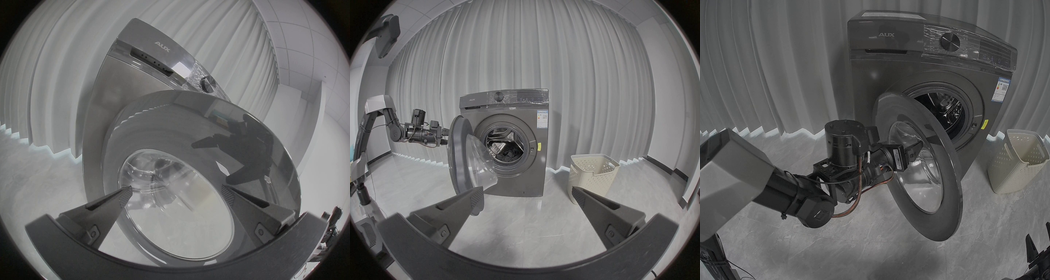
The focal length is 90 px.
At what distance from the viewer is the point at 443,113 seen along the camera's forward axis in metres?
0.944

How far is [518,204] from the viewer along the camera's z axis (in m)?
0.676

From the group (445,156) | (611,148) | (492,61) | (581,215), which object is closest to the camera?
(581,215)

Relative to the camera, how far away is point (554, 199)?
27.99 inches

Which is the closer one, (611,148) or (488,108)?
(488,108)

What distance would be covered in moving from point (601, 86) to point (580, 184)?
3.488 feet

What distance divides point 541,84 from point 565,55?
1.454ft

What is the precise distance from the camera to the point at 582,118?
3.036 feet

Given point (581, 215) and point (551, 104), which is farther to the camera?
point (551, 104)

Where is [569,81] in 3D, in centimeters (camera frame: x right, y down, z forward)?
(47.2, -61.7, 85.6)

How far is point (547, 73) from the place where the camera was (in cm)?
82.3

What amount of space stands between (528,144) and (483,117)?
342 mm

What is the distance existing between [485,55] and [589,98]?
123.1 cm

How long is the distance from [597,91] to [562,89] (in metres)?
0.421

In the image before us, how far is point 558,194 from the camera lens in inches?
29.72

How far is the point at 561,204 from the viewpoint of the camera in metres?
0.647

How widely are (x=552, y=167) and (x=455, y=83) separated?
1.555 metres

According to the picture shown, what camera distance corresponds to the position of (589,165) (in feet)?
2.509

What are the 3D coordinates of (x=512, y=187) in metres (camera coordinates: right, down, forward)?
(-0.097, 0.382, 0.710)

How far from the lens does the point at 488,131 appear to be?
1.943 feet

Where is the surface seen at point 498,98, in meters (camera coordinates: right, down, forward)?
(-0.154, -0.245, 0.518)

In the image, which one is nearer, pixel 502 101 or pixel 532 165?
pixel 502 101

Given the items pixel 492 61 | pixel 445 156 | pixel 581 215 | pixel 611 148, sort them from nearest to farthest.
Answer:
1. pixel 581 215
2. pixel 492 61
3. pixel 611 148
4. pixel 445 156
